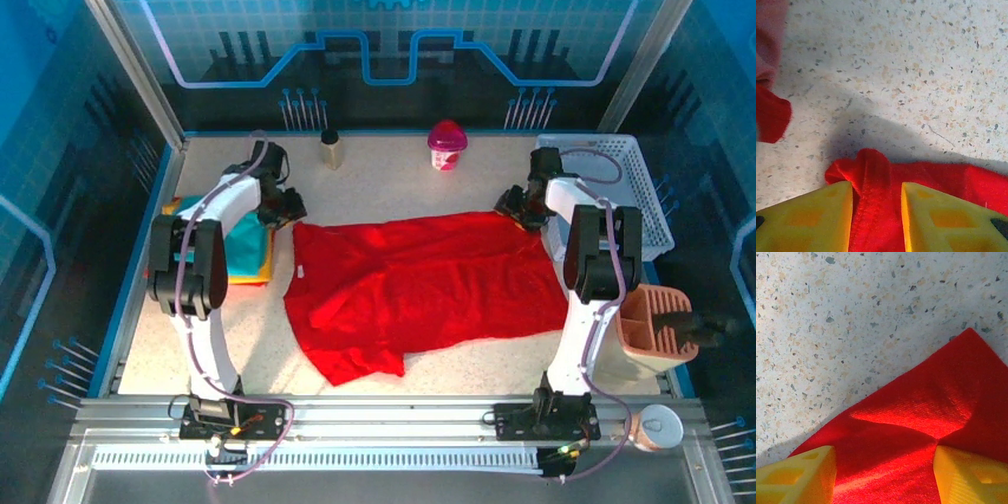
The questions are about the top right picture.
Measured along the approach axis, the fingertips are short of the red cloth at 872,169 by 2.3cm.
